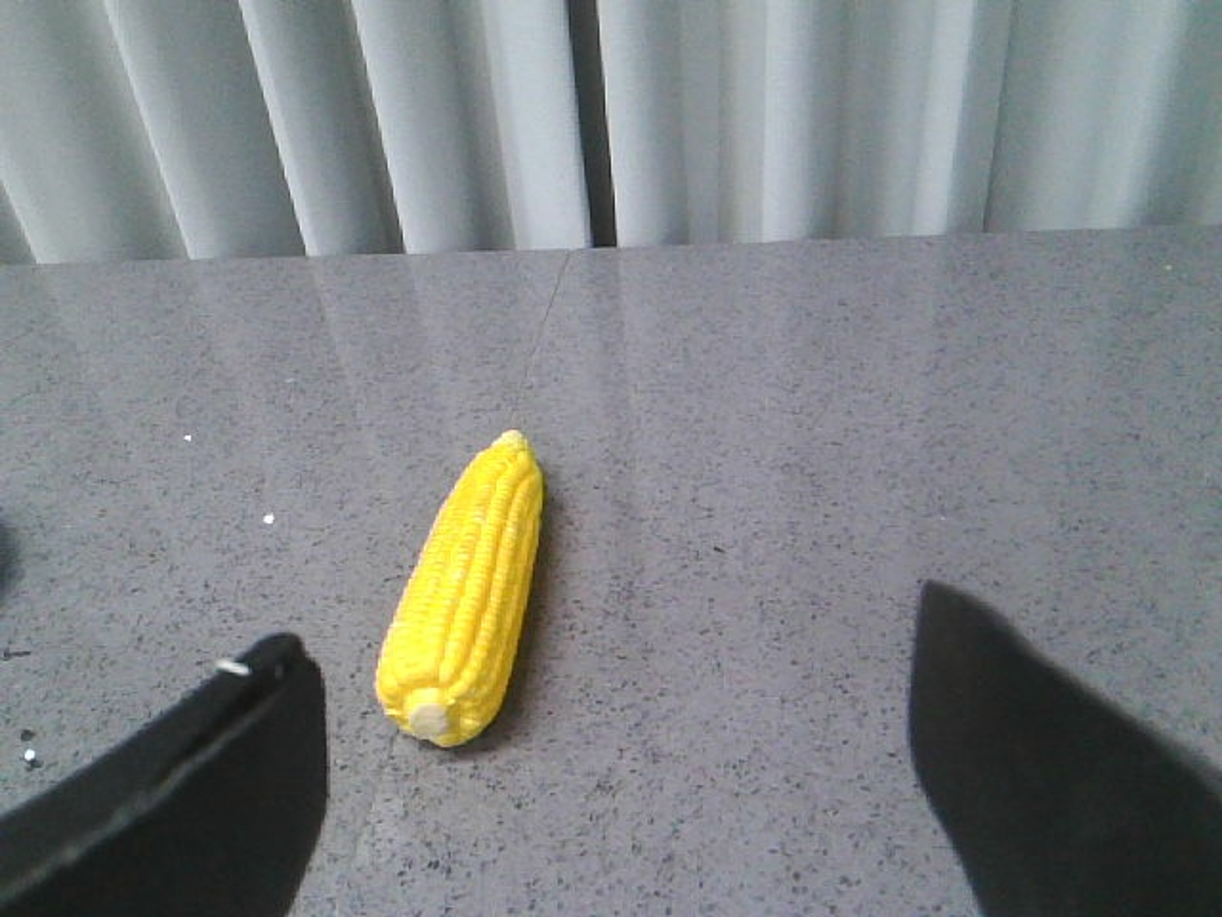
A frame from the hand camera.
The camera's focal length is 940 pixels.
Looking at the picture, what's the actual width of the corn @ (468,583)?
4.9 centimeters
